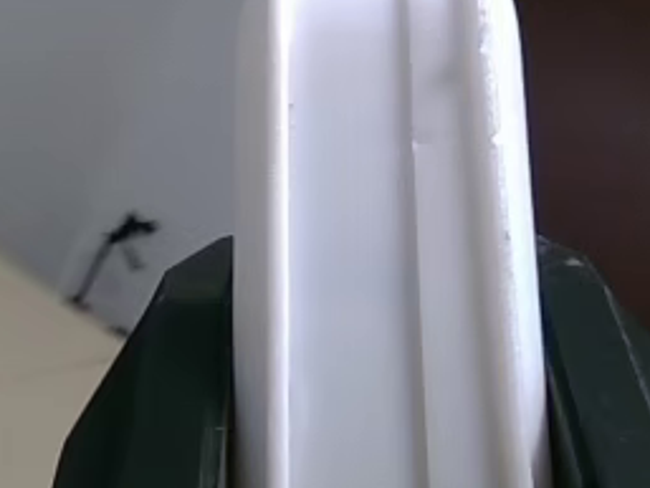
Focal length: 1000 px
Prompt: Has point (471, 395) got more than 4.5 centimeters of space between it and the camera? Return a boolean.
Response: True

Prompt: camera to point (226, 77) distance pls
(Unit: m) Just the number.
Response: 2.410

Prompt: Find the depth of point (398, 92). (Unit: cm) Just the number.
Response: 9.8

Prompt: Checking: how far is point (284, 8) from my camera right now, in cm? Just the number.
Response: 9.9

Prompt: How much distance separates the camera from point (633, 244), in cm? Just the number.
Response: 221.1

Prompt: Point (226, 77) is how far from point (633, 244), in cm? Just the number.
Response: 102.1

